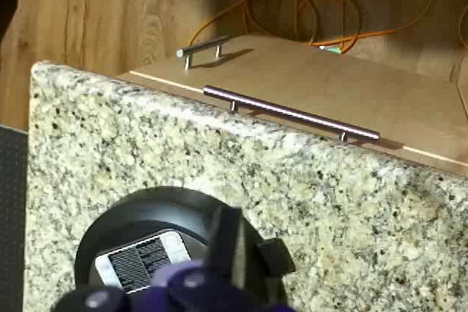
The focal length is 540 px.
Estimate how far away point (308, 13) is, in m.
1.316
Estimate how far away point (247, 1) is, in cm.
133.5
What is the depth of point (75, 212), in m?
0.597
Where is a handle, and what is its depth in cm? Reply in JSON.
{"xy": [237, 100], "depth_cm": 59.9}
